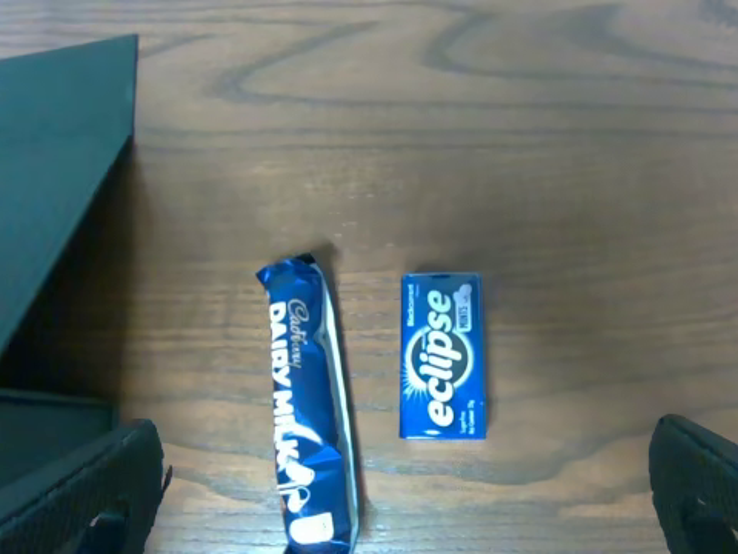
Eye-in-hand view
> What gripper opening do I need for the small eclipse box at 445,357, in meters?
0.039 meters
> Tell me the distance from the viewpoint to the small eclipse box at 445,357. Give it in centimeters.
23.1 centimeters
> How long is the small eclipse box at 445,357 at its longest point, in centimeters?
7.7 centimeters
